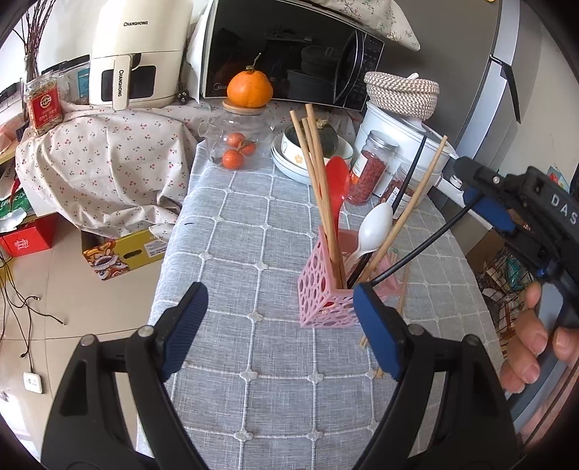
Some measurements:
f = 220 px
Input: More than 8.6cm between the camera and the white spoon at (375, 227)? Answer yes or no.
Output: yes
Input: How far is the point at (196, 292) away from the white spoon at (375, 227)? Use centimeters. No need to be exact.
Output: 17cm
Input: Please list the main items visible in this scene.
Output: Microwave, pink utensil holder, spoons, wooden sticks, small pumpkin, woven basket, jars
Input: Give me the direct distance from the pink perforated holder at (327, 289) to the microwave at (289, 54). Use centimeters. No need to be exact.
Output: 47cm
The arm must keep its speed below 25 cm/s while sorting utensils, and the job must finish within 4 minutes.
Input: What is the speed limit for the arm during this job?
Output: 25 cm/s
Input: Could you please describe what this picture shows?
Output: A black gripper faces a cloth-covered table holding a pink container of utensils, with a microwave, jars and other kitchen items behind it, while a hand holds another black device at the right.
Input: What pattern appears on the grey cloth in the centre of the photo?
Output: A grid with small flower-like motifs
